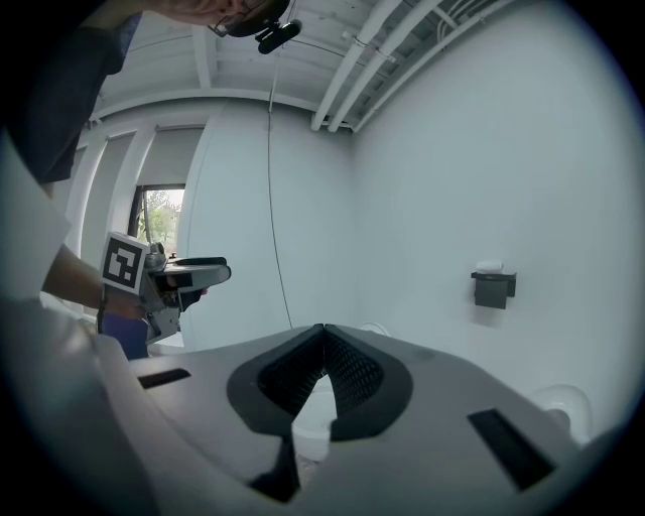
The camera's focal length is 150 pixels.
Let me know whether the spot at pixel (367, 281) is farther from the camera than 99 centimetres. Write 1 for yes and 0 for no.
1

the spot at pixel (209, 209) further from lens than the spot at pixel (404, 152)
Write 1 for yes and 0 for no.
1

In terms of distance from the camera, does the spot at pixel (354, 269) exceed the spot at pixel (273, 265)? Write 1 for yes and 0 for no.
1

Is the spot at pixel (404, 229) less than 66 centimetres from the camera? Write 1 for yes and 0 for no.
0

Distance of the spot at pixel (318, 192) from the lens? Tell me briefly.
The spot at pixel (318, 192) sits 151 centimetres from the camera.

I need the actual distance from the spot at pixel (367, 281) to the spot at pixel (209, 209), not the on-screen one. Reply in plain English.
Straight-line distance, the spot at pixel (367, 281) to the spot at pixel (209, 209): 160 centimetres.

